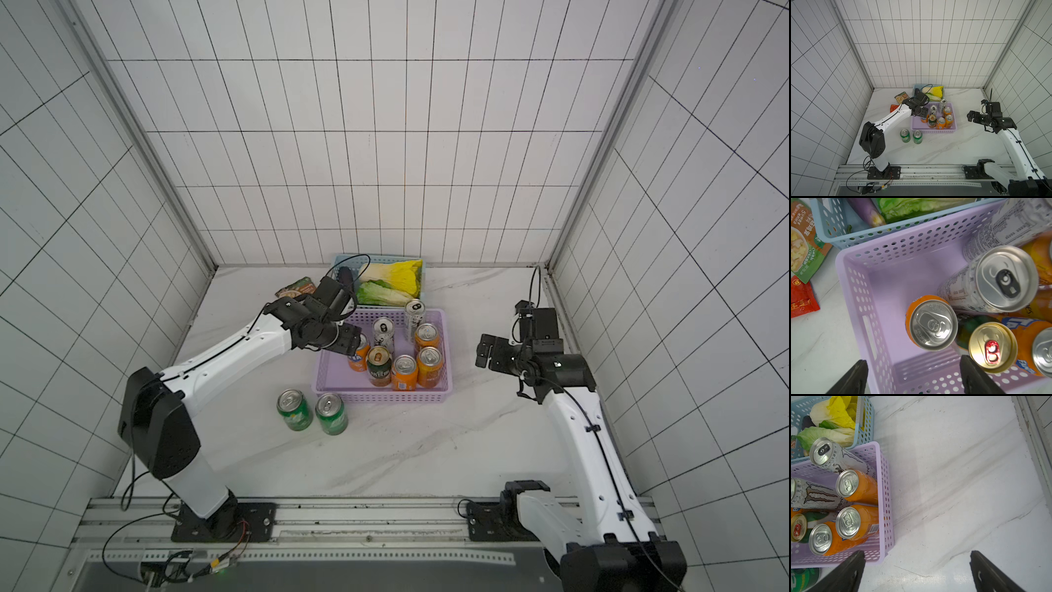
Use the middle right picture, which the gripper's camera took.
Right now, the dark green can located at (992,346) is 100 mm from the gripper tips.
